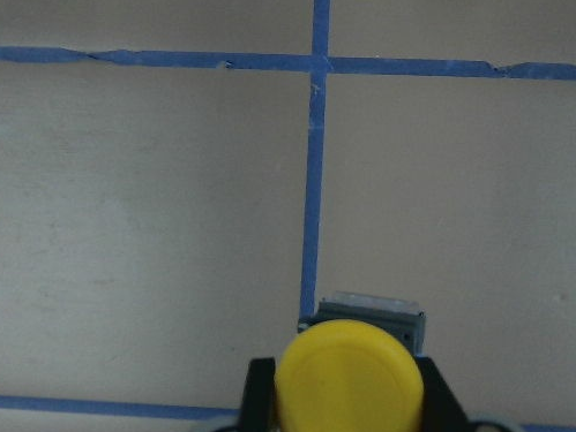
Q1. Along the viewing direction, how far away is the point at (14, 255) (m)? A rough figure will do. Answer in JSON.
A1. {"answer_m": 0.37}

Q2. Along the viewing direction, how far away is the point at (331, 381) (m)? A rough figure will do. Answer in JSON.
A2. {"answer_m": 0.14}

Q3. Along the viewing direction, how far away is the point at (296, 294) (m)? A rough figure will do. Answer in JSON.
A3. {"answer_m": 0.36}

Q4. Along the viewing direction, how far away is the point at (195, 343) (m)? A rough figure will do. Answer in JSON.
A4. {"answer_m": 0.37}

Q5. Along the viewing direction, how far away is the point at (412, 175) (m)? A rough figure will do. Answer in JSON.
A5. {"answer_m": 0.34}

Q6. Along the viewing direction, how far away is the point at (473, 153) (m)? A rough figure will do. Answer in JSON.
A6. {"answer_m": 0.34}

